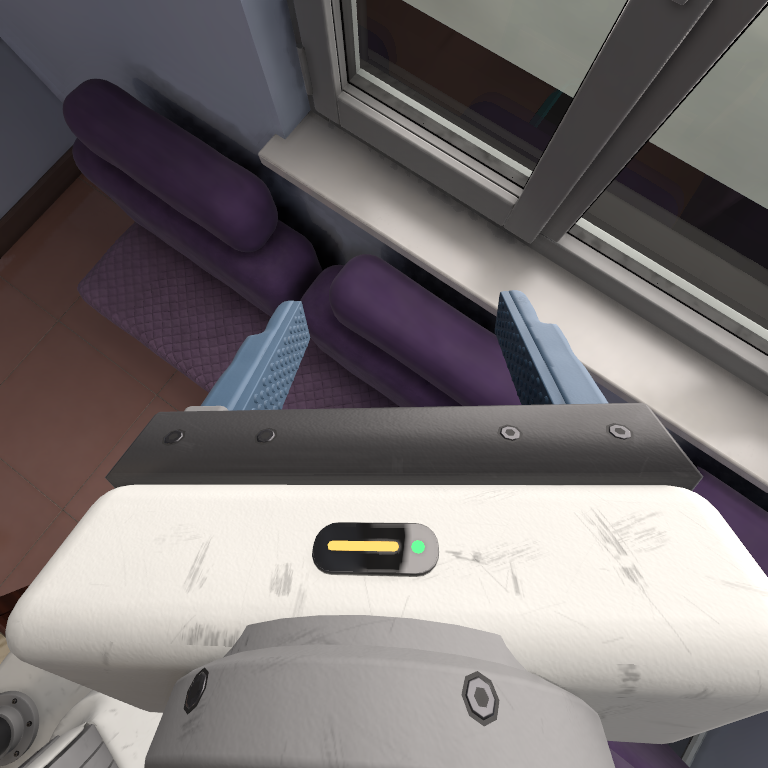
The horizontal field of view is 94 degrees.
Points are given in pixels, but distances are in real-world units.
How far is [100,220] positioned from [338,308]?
1.72 meters

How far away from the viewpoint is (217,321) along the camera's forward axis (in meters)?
1.21

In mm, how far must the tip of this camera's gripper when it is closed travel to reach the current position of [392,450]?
101

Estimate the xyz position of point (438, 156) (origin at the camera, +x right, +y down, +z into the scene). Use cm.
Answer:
(9.6, -40.0, 62.3)

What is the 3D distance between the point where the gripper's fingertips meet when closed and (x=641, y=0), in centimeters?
41.9

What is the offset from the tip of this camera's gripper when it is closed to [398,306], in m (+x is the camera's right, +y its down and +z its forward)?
(0.023, -0.130, 0.574)

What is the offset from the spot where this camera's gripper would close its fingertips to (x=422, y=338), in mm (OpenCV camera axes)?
(72, -62, 564)

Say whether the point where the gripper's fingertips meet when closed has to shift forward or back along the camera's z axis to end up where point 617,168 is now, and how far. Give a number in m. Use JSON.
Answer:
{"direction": "forward", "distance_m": 0.315}

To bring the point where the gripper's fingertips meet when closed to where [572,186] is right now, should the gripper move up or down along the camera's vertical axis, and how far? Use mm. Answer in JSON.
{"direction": "up", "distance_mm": 255}

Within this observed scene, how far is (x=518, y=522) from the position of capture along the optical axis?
5.5 cm

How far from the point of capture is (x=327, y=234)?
40.35 inches

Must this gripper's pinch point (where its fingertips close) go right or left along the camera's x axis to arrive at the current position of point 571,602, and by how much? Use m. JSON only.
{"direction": "right", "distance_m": 0.018}

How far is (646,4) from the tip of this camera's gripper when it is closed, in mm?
419

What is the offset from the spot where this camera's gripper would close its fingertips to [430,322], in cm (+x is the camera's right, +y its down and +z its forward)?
(8.9, -9.6, 56.8)

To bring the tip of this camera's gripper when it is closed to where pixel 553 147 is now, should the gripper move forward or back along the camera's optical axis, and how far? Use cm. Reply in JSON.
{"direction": "forward", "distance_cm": 32.0}

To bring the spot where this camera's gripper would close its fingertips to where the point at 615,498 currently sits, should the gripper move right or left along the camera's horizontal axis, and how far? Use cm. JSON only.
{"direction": "right", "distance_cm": 3.1}

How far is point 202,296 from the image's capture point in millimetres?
1222

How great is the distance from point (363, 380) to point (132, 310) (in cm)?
83.9

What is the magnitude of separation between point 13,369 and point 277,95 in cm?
181.9

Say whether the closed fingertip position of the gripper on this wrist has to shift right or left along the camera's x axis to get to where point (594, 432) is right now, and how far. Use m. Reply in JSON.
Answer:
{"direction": "right", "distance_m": 0.034}
